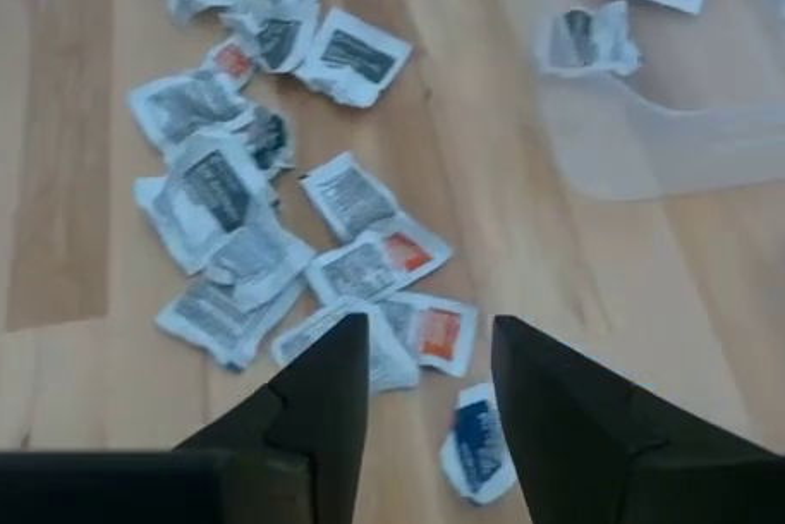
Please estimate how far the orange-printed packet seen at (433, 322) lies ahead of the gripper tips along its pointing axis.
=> Looks like 4.6 inches.
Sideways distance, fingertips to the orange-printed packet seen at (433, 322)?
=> 0.5 inches to the right, more or less.
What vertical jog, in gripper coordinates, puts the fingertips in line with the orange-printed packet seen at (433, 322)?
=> You'd move 2.4 inches down.
